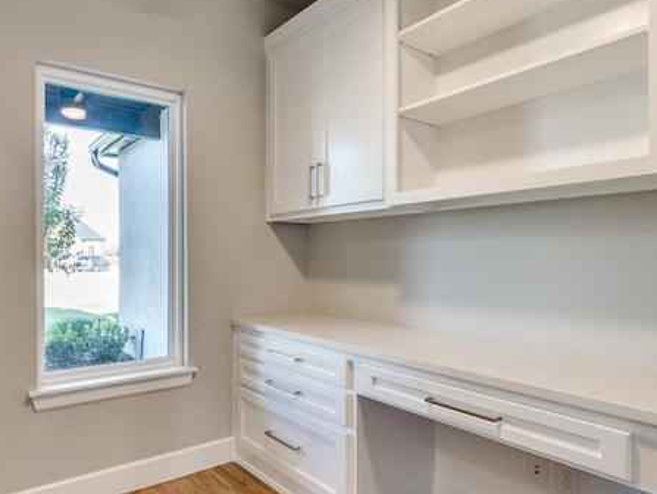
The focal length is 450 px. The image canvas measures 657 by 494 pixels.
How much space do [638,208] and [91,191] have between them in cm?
231

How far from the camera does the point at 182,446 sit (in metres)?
2.39

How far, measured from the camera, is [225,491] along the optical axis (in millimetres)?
2209

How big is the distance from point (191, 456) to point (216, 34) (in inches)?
92.3

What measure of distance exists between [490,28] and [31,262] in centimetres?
218

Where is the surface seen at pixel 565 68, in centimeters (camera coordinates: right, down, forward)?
(76, -57, 150)

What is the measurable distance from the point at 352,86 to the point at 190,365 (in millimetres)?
1670

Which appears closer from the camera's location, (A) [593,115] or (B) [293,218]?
(A) [593,115]

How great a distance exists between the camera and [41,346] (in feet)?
6.61

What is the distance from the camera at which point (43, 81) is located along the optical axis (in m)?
2.06

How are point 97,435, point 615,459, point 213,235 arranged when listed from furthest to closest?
point 213,235, point 97,435, point 615,459

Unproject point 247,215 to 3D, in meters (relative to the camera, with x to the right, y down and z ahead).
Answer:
(-0.48, -0.18, 2.68)

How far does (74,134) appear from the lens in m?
2.18

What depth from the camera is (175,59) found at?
2.42 metres

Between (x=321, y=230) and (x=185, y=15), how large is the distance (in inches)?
55.5

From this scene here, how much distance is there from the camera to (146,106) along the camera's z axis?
2431 mm

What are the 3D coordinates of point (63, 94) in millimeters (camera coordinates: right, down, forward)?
(-1277, -730, 2156)

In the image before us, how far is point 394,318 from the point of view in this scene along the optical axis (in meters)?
2.34

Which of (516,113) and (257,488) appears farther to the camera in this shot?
(257,488)

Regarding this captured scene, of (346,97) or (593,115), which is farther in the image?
(346,97)

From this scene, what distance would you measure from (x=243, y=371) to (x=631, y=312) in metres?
1.84

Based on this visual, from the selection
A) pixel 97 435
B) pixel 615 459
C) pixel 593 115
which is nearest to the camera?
pixel 615 459

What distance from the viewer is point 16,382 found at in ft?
6.31
